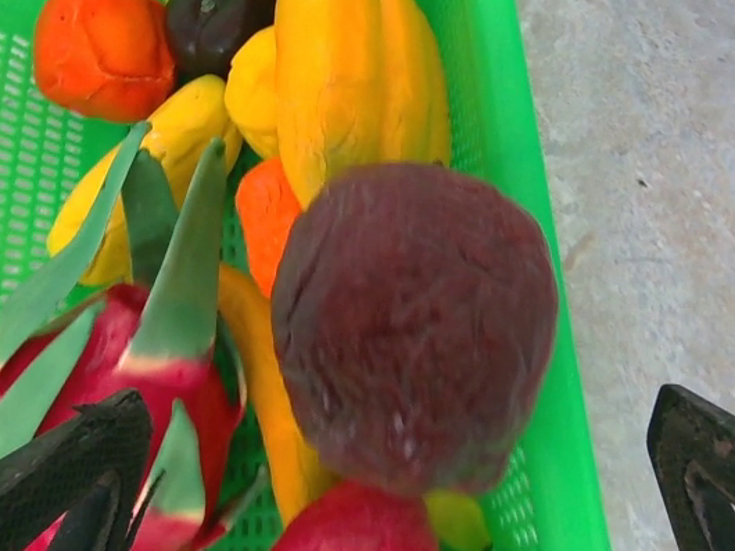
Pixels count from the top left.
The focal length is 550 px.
As the wrist camera sees it, which direction, left or right, brings the gripper toward contact with the red dragon fruit at (143, 335)? left
Is a small rightward camera yaw a good way to centre the red dragon fruit at (143, 335)? no
